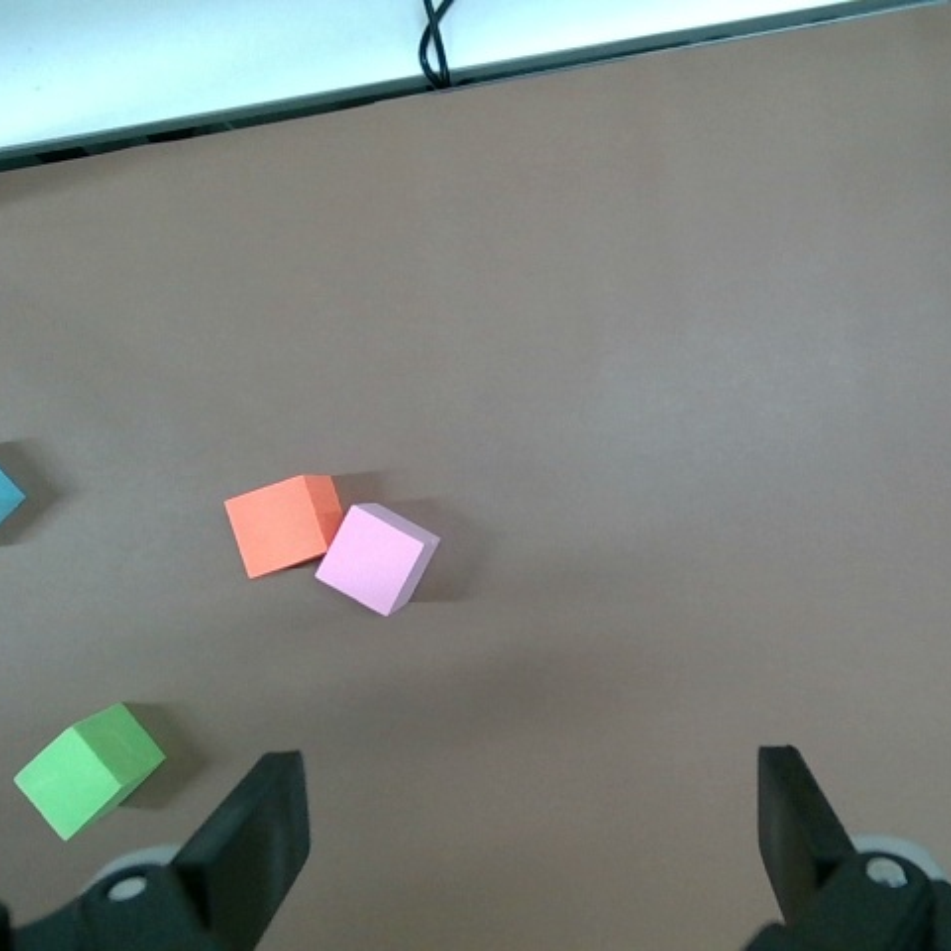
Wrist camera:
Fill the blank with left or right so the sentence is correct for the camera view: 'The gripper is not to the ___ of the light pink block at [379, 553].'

left

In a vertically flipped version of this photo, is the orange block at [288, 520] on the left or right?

left

